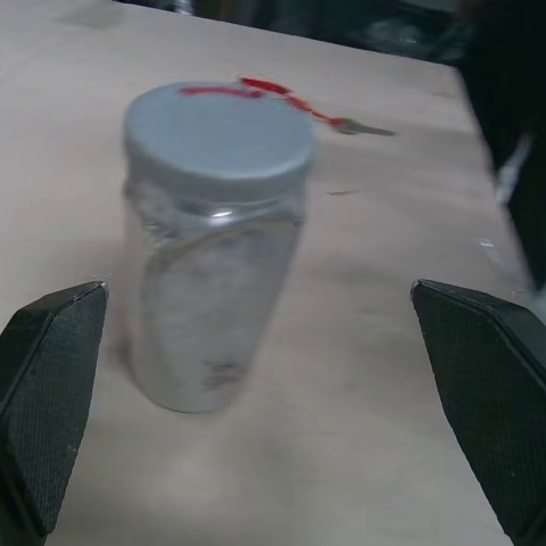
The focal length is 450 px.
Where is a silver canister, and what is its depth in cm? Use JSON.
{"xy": [218, 152], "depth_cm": 11.0}
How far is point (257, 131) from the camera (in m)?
0.120
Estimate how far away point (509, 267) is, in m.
0.257
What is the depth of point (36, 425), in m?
0.065
